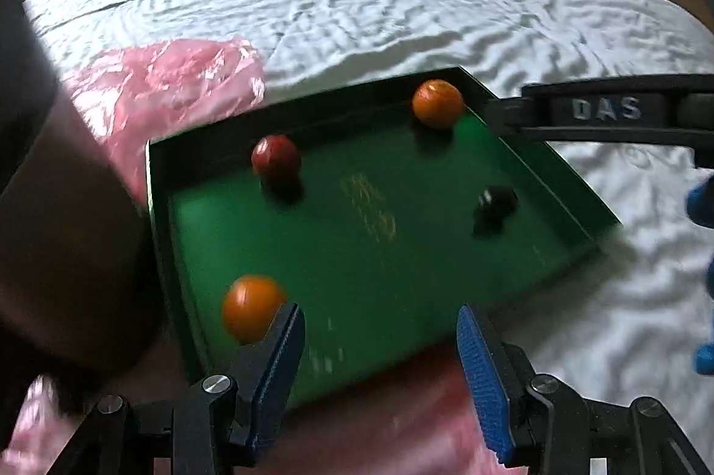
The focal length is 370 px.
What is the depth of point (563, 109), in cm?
10.2
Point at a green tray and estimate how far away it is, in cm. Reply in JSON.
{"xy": [380, 256], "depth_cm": 24.4}
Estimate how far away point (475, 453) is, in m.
0.15
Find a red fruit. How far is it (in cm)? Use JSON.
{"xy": [275, 158], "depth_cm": 25.3}
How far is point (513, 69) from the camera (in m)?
0.40
